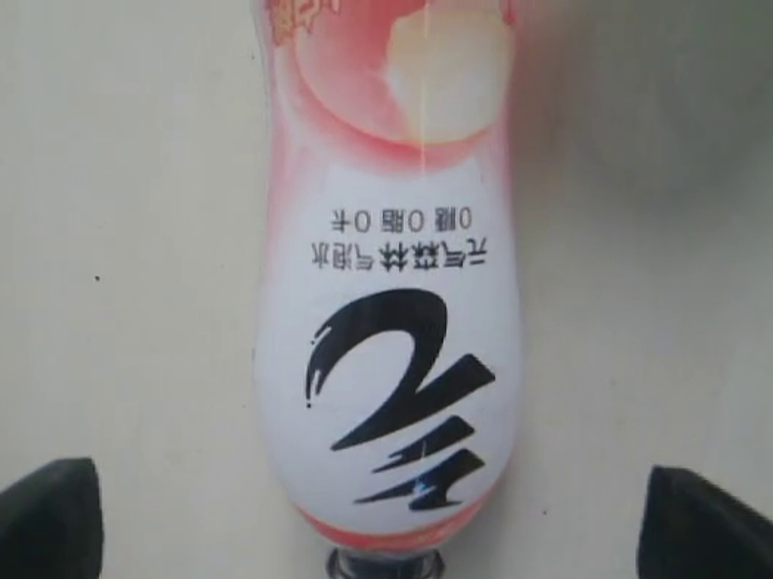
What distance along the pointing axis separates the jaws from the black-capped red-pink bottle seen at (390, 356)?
Around 1.4 in
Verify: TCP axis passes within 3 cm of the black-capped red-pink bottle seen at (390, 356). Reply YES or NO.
YES
